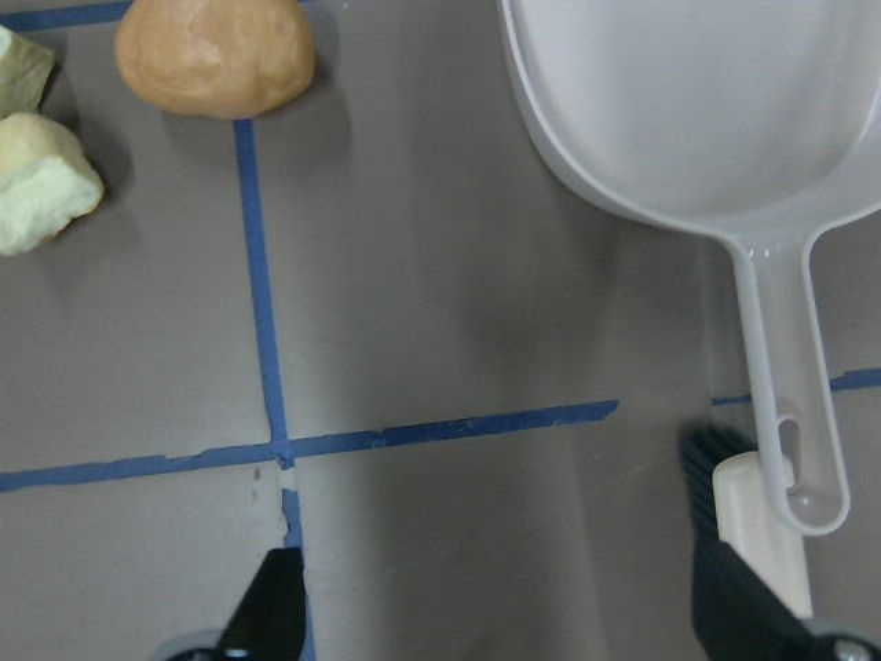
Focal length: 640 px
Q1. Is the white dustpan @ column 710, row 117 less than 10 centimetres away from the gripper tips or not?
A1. No

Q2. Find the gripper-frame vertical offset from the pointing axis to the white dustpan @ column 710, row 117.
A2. 15.2 centimetres up

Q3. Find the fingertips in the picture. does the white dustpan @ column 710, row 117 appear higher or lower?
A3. Higher

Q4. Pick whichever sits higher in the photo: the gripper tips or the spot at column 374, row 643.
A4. The gripper tips

